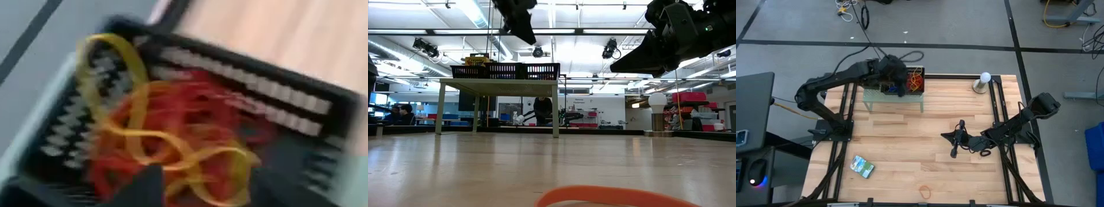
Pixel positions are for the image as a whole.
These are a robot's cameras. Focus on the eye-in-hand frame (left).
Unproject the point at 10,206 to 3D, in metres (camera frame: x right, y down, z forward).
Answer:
(-0.095, 0.056, 0.203)

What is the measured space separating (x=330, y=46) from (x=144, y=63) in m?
0.267

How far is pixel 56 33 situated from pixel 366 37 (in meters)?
1.443

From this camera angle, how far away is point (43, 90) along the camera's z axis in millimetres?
1524

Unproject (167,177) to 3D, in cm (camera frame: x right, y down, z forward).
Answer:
(-1.0, 4.5, 22.9)

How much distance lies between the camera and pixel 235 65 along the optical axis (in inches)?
8.34

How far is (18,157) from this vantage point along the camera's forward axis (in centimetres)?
20.7

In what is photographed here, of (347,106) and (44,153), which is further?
(44,153)

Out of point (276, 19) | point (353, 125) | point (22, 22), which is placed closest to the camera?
point (353, 125)

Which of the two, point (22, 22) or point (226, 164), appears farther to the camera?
point (22, 22)

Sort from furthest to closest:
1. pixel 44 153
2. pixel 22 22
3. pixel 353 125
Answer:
pixel 22 22, pixel 44 153, pixel 353 125

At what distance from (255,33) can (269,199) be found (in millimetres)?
391

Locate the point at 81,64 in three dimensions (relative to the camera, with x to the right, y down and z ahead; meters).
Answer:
(-0.060, -0.023, 0.226)

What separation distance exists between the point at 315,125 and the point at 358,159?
19.0 centimetres

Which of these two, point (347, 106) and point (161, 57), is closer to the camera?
point (347, 106)

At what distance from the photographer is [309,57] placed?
1.423 ft

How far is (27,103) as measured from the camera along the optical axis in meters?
1.507

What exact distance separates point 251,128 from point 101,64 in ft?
0.333

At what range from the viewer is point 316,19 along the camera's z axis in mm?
454

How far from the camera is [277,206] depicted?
0.275 ft

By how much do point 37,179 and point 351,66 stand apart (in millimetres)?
344

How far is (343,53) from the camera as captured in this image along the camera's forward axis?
42.8 cm

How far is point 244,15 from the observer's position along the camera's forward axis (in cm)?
47.4
